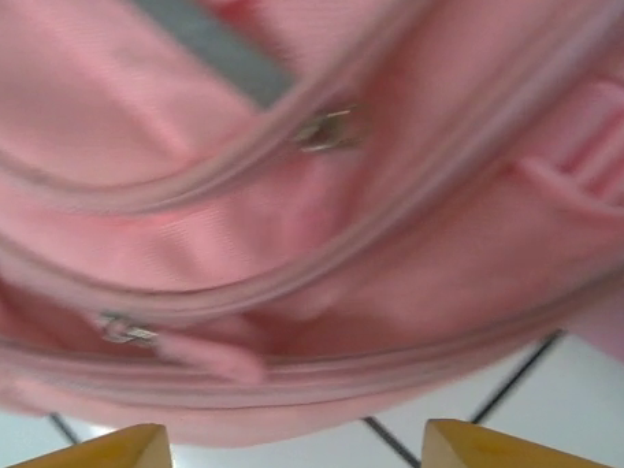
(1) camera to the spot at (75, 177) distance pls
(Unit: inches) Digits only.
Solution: 5.3
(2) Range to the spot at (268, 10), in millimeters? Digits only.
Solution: 127
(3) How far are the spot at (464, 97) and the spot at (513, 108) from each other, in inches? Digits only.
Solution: 0.5
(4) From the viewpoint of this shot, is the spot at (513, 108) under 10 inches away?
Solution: Yes
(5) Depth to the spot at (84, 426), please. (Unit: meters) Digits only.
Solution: 0.232
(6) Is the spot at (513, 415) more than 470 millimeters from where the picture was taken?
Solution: No
